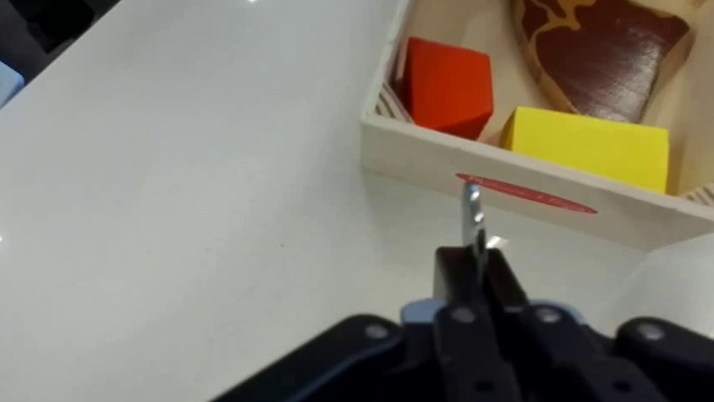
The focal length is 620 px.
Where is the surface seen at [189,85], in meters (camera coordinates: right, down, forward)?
(-0.077, -0.053, 0.286)

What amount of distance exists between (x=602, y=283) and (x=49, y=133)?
25.4 centimetres

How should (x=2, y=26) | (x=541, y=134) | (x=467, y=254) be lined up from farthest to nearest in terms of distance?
(x=2, y=26), (x=541, y=134), (x=467, y=254)

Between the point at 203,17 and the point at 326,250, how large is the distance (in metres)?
0.125

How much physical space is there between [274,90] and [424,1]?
0.081 m

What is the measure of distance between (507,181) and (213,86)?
14.0cm

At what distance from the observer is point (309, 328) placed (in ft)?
0.861

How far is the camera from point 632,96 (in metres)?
0.268

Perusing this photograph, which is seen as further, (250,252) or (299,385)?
(250,252)

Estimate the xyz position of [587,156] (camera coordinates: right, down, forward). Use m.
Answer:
(0.089, -0.017, 0.242)

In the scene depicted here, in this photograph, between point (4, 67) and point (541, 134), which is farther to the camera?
point (4, 67)

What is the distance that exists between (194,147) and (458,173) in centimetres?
12.0

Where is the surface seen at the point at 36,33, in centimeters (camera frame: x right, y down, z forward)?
(-21.6, -11.3, 42.1)

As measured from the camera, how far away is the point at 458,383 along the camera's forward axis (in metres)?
0.097

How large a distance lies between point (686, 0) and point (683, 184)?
0.098 metres

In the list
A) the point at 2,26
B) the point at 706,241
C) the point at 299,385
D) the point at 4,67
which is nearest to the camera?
the point at 299,385

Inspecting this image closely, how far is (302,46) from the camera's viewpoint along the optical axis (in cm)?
28.9

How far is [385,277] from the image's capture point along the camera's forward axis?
0.266 meters

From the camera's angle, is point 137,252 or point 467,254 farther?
point 137,252

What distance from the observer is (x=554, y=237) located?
26.9 centimetres

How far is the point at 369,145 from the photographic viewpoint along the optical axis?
239 mm

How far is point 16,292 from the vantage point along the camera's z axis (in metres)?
0.268

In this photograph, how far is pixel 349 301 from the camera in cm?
26.4
